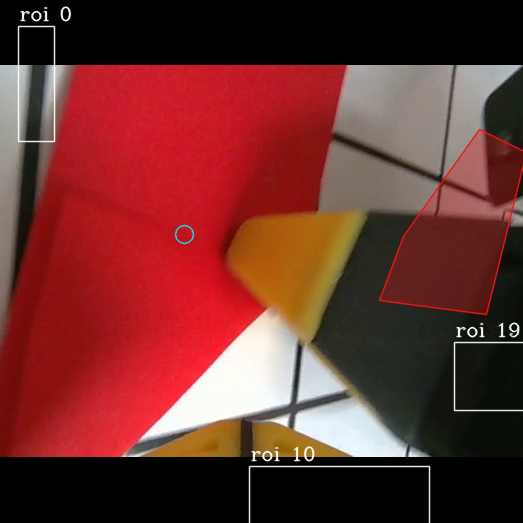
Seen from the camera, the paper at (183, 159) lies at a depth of 13 cm.
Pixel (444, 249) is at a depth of 12 cm.
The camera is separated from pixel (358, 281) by 12 cm.
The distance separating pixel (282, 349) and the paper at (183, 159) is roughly 8 cm.
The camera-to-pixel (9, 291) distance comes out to 10 cm.
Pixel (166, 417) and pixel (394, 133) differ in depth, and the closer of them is pixel (166, 417).
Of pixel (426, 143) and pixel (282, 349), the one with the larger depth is pixel (426, 143).
